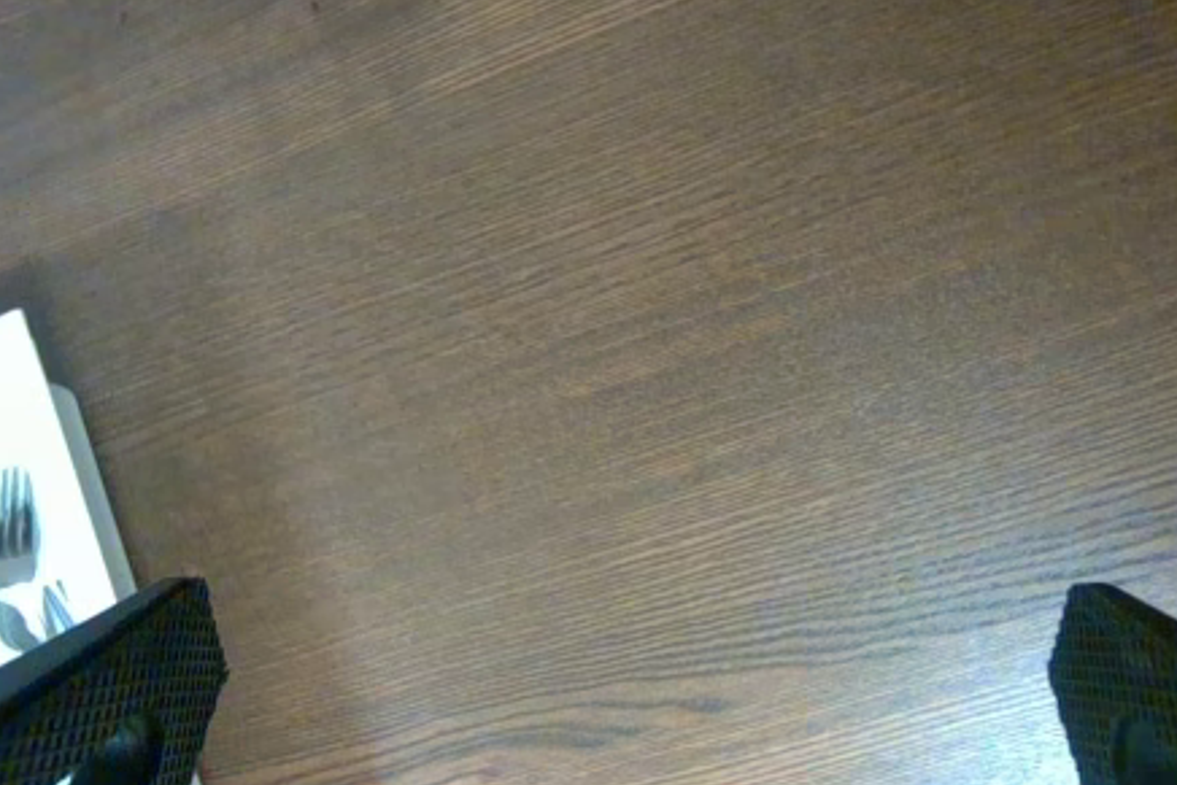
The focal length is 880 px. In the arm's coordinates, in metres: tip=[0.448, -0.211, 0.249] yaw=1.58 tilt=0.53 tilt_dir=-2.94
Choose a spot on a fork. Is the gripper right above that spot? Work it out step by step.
Fork: pixel (14, 521)
Where the gripper would land: (702, 452)
Gap right in the image ≈ -0.284 m
Gap up in the image ≈ -0.031 m
Image right, in the arm's axes = (cos(yaw), sin(yaw)) = (cos(1.58), sin(1.58)) = (-0.009, 1.000)
Image up, in the arm's axes = (-sin(yaw), cos(yaw)) = (-1.000, -0.009)
Move = gap right × image right + gap up × image up = -0.284 × (-0.009, 1.000) + (-0.031) × (-1.000, -0.009) = (0.034, -0.284) m
Target = tip + move = (0.448, -0.211) + (0.034, -0.284) = (0.482, -0.495) m
Length of the move = √(0.034² + (-0.284)²) = 0.286 m
Lined up (within 0.02 m)? 0.286 ≥ 0.02, so no
